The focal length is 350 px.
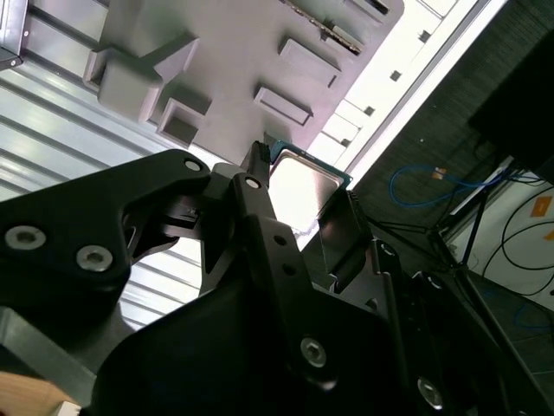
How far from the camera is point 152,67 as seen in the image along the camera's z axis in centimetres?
20.0

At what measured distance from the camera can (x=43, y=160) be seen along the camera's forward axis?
374 millimetres

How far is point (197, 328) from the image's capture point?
0.067 meters

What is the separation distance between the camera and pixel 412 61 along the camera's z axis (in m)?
0.319

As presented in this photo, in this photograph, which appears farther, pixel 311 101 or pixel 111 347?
pixel 311 101

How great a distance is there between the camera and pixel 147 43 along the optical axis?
0.998 feet

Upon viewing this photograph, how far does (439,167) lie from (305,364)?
1.429 metres

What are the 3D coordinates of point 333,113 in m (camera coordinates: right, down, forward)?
(0.059, -0.093, 0.346)

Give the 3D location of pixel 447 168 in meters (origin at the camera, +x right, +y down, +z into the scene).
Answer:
(0.673, -0.148, 1.331)

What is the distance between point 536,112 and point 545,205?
1.337 ft

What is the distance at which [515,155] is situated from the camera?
3.322 ft

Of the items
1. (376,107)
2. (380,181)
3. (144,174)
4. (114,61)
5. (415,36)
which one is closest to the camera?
(144,174)

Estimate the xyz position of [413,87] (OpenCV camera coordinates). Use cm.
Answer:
(13.4, -11.6, 33.2)

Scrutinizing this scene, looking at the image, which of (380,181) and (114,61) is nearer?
(114,61)

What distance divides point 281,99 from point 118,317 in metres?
0.285

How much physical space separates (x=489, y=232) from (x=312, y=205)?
4.607 ft

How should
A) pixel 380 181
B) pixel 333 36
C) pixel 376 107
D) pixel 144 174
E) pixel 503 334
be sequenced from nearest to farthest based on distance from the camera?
1. pixel 144 174
2. pixel 333 36
3. pixel 376 107
4. pixel 503 334
5. pixel 380 181

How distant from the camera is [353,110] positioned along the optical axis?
345 millimetres

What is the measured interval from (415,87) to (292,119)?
0.405 ft

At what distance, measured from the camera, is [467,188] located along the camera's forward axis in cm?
130.2

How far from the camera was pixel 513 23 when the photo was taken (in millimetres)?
1043

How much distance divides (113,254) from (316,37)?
28.9 centimetres

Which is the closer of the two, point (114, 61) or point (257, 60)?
point (114, 61)
